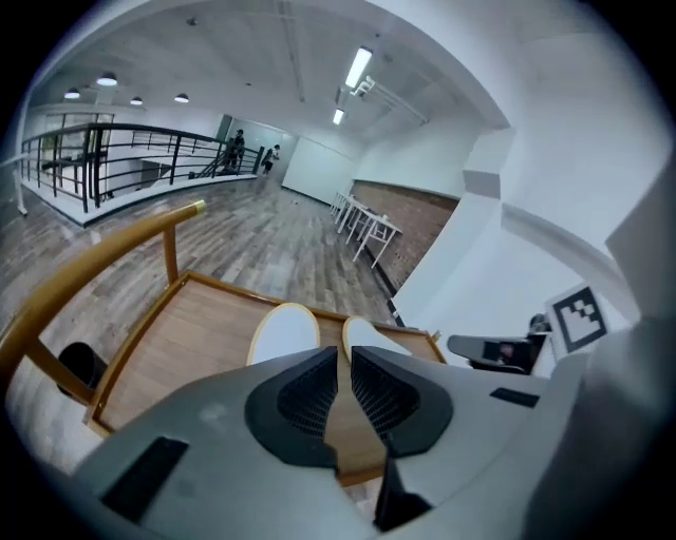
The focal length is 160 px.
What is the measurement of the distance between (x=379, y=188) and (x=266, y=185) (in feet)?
12.651

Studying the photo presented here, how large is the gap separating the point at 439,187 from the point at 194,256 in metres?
2.664

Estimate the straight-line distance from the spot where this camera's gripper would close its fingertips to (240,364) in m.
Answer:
0.186

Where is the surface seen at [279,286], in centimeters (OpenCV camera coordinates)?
(-53.1, 14.3, 132.0)

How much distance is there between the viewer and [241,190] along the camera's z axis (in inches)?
127.60

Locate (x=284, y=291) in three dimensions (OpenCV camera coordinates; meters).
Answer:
(-0.475, 0.184, 1.296)

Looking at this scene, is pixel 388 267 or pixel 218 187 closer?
pixel 388 267

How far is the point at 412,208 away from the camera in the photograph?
2.220m

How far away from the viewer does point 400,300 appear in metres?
1.671

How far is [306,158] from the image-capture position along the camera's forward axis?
4.625 meters

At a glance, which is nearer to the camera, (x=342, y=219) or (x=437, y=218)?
(x=437, y=218)

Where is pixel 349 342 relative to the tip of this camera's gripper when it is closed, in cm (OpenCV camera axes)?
(0.7, 8.6, 18.2)

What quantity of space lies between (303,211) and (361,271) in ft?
7.980

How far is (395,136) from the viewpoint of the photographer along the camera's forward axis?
3093 millimetres

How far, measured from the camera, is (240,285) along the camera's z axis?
3.679 ft

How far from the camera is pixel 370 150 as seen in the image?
4.551 m

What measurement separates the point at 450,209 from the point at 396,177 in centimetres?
147.8

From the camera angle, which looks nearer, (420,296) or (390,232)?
(420,296)

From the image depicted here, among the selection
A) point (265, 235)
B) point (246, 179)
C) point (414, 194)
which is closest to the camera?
point (265, 235)

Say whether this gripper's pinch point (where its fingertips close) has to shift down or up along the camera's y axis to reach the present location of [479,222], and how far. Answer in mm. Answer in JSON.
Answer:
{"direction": "up", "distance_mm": 448}

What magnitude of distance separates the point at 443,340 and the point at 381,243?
188.5cm

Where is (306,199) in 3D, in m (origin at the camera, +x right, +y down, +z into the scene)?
(-1.228, -2.490, 5.374)

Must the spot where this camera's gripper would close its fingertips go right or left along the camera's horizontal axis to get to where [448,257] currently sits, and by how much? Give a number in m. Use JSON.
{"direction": "right", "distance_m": 0.940}

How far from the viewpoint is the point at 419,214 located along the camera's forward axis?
2.043 meters

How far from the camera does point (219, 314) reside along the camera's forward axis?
227mm

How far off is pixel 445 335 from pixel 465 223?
1.028 meters

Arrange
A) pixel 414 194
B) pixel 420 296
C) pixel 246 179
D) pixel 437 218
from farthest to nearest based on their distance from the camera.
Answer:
1. pixel 246 179
2. pixel 414 194
3. pixel 437 218
4. pixel 420 296
